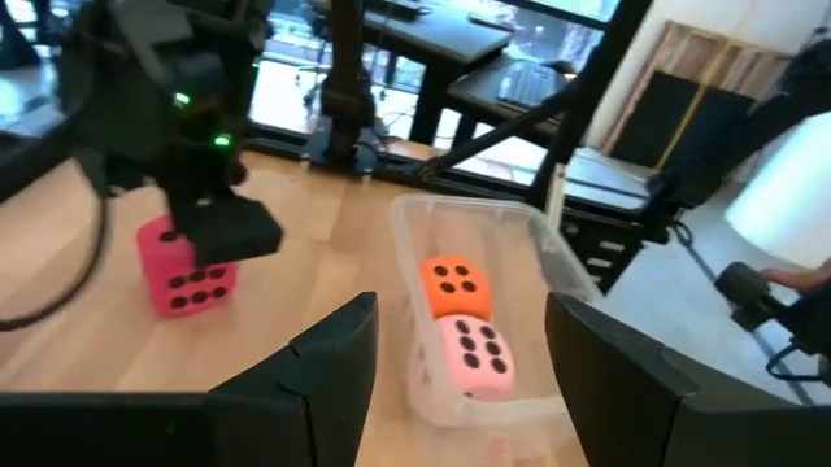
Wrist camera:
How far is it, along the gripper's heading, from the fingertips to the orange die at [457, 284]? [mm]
around 325 mm
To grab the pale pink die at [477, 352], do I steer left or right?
right
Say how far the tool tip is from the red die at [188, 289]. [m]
around 0.427 m
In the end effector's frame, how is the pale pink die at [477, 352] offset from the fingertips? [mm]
right 43 mm, down 180 mm, forward 240 mm
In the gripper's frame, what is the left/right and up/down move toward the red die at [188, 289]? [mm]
left 259 mm, down 149 mm
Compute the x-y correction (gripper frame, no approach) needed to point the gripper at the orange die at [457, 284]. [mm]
right 31 mm, down 152 mm
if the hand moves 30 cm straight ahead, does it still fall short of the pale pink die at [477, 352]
no
